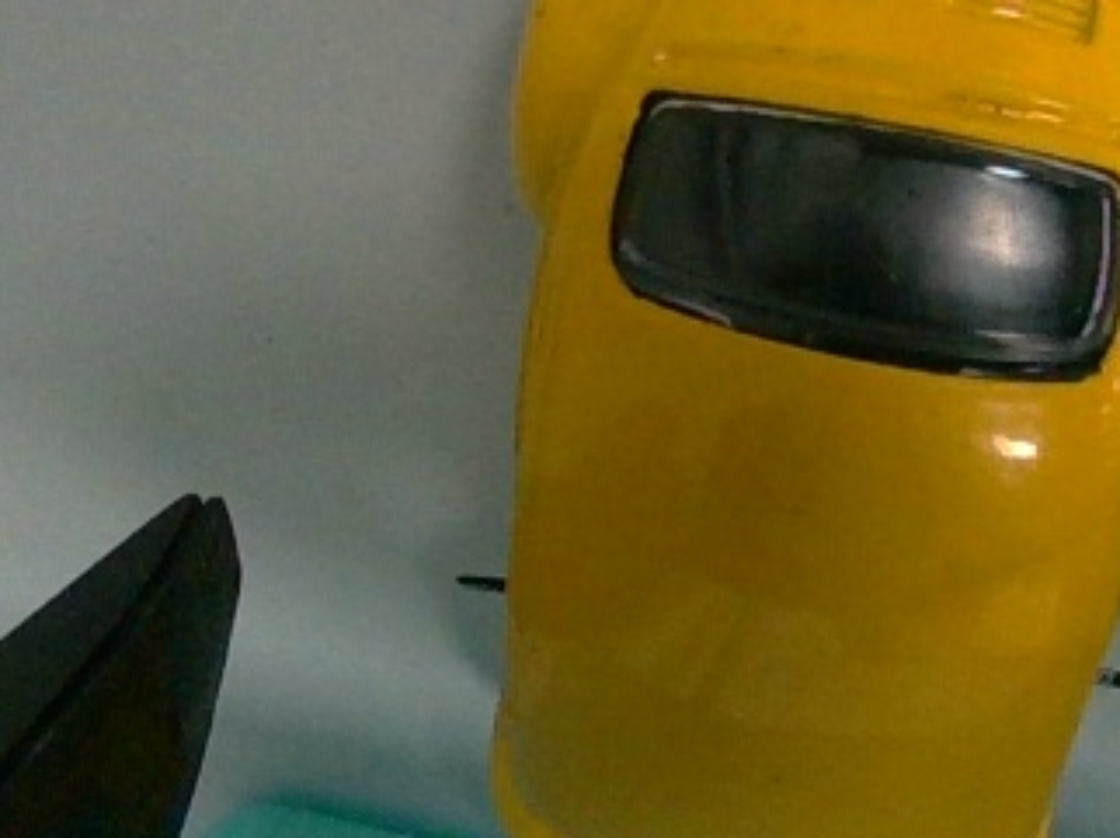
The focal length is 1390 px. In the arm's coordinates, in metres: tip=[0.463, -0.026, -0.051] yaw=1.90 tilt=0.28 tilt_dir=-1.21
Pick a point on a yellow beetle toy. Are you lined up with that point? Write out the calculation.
Yellow beetle toy: at (871, 401)
Where the gripper would land: (767, 507)
Error right in the image ≈ 0.007 m
Error up in the image ≈ 0.024 m
Image right, in the arm's axes = (cos(yaw), sin(yaw)) = (cos(1.90), sin(1.90)) = (-0.323, 0.946)
Image up, in the arm's axes = (-sin(yaw), cos(yaw)) = (-0.946, -0.323)
Move = error right × image right + error up × image up = 0.007 × (-0.323, 0.946) + 0.024 × (-0.946, -0.323) = (-0.025, -0.001) m
New position = tip + move = (0.463, -0.026) + (-0.025, -0.001) = (0.438, -0.027) m
Distance to move = √((-0.025)² + (-0.001)²) = 0.025 m
Lined up (within 0.02 m)? 0.025 ≥ 0.02, so no
